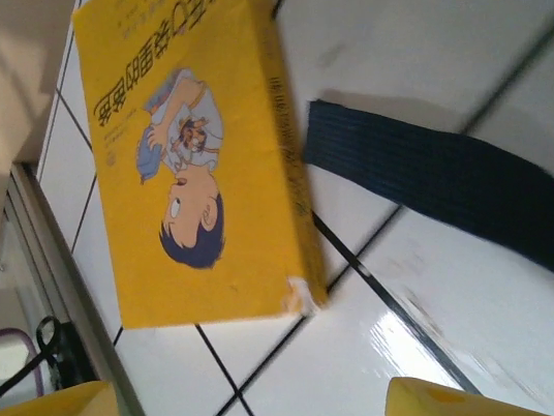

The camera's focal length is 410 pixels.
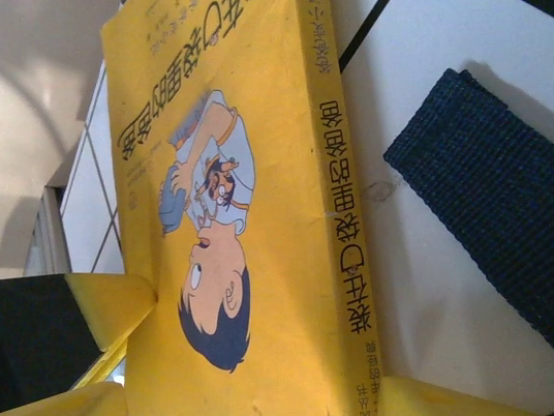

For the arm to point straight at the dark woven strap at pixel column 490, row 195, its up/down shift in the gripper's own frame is 0.045 m up.
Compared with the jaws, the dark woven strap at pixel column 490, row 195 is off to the right.
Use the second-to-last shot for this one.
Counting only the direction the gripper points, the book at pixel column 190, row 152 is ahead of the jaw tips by 0.136 m.
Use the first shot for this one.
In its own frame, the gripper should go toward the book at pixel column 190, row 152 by 0.027 m to the left and 0.025 m up.
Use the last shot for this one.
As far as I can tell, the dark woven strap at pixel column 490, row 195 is 0.082 m from the camera.
